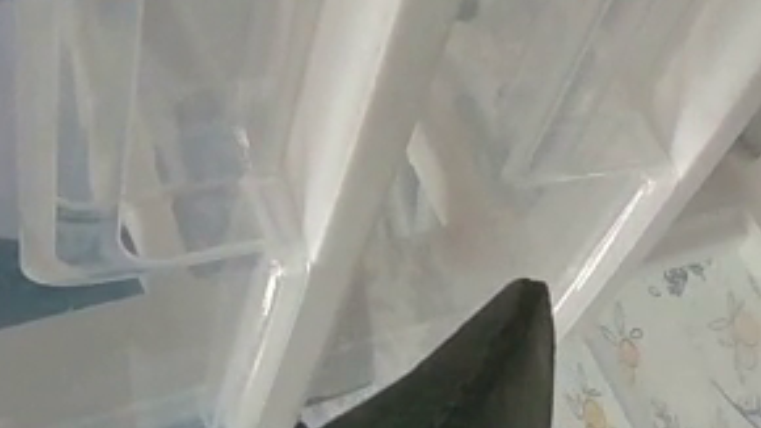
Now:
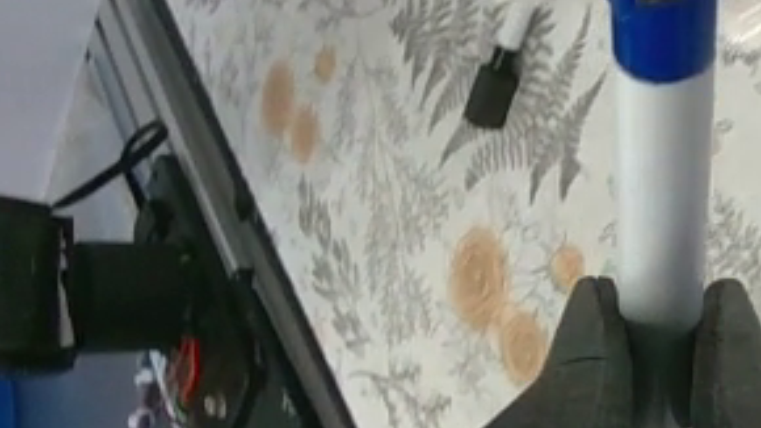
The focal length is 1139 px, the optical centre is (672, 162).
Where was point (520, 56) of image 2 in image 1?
hidden
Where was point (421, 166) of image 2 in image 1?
hidden
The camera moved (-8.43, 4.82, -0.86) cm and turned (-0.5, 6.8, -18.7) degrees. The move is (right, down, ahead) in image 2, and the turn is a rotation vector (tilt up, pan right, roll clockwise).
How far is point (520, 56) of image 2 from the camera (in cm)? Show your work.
Match in image 1: hidden, so can't triangulate
Depth ≈ 44.1 cm
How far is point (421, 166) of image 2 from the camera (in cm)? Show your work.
Match in image 1: hidden, so can't triangulate
Depth ≈ 48.8 cm
